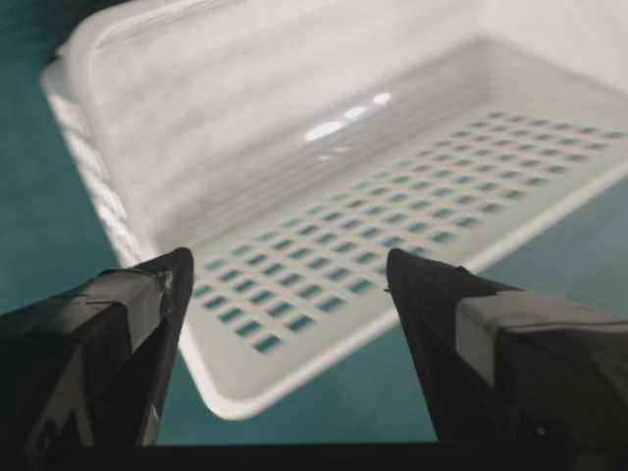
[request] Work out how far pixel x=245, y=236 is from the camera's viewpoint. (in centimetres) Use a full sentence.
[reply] Relative to the camera, pixel x=245, y=236 sits at a depth of 33.9 cm.
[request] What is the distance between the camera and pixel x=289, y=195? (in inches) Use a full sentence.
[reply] In this image, the depth of pixel x=289, y=195 is roughly 13.8 in.
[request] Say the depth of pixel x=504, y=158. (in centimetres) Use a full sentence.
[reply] The distance from the camera to pixel x=504, y=158 is 34.0 cm.
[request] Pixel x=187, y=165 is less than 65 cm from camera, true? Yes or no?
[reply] Yes
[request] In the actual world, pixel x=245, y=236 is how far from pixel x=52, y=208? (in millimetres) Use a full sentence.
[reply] The distance separating pixel x=245, y=236 and pixel x=52, y=208 is roughly 100 mm.
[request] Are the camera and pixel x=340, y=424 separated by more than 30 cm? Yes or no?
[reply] Yes
